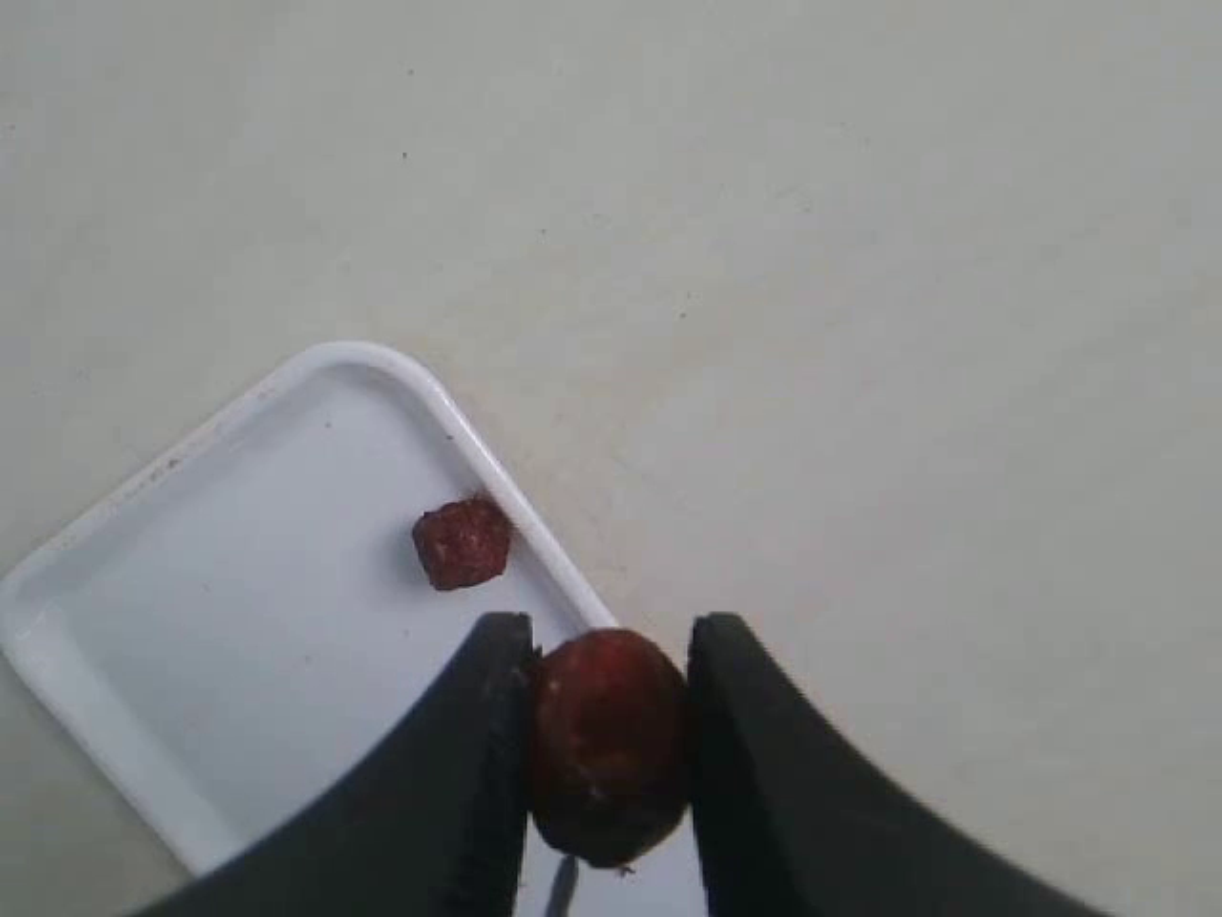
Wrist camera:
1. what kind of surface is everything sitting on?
a plain, pale greyish surface
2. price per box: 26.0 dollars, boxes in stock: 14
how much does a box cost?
26.0 dollars
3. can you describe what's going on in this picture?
a gripper with two dark fingers is holding a dark red, roundish item that looks like a dried fruit. below it is a white tray with another wrinkled dark red piece sitting near its edge. the tray rests on a plain, pale surface with a few small specks on it.
4. What distance separates the held date at [606, 740] from the camera? Give it in cm.
10.4
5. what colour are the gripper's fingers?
dark grey or black
6. Do you know how wide the held date at [606, 740] is? Give it in cm.
1.8
